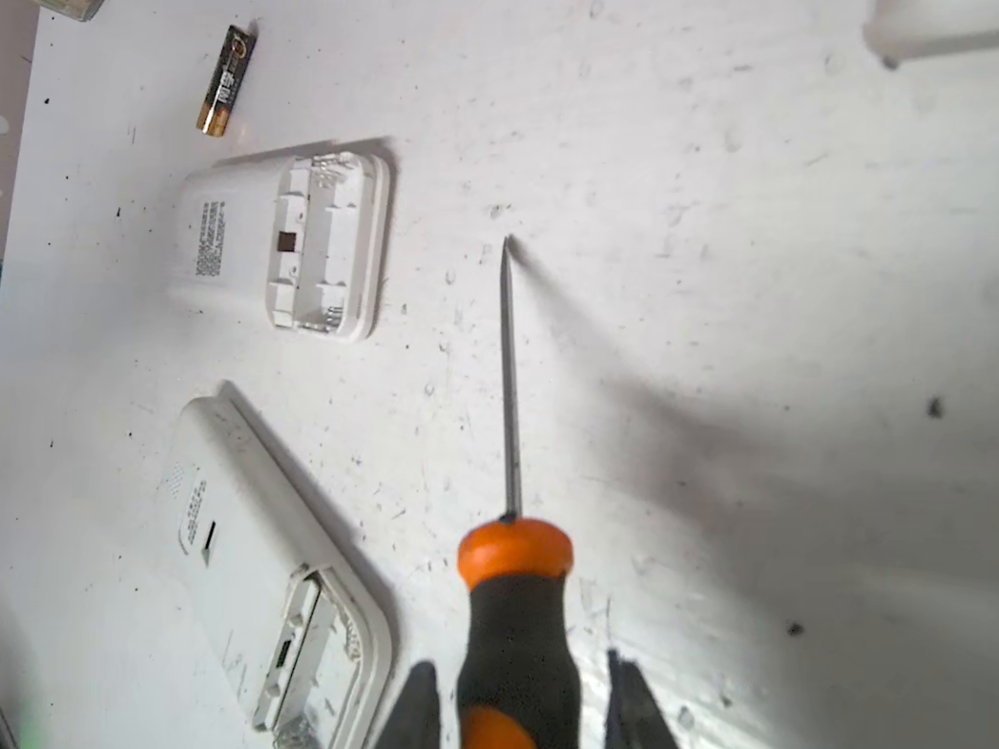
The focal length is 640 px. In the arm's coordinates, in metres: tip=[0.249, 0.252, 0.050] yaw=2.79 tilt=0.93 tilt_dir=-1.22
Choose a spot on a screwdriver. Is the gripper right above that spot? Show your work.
Screwdriver: pixel (513, 557)
Spot straight below the gripper: (655, 636)
Offset right in the image ≈ 0.000 m
Offset up in the image ≈ 0.018 m
Image right, in the arm's axes = (cos(yaw), sin(yaw)) = (cos(2.79), sin(2.79)) = (-0.939, 0.344)
Image up, in the arm's axes = (-sin(yaw), cos(yaw)) = (-0.344, -0.939)
Move = offset right * image right + offset up * image up = 0.000 * (-0.939, 0.344) + 0.018 * (-0.344, -0.939) = (-0.006, -0.017) m
Goal = tip + move = (0.249, 0.252) + (-0.006, -0.017) = (0.243, 0.235) m
Distance to move = sqrt((-0.006)^2 + (-0.017)^2) = 0.018 m
Lined up (within 0.02 m)? 0.018 < 0.02, so yes
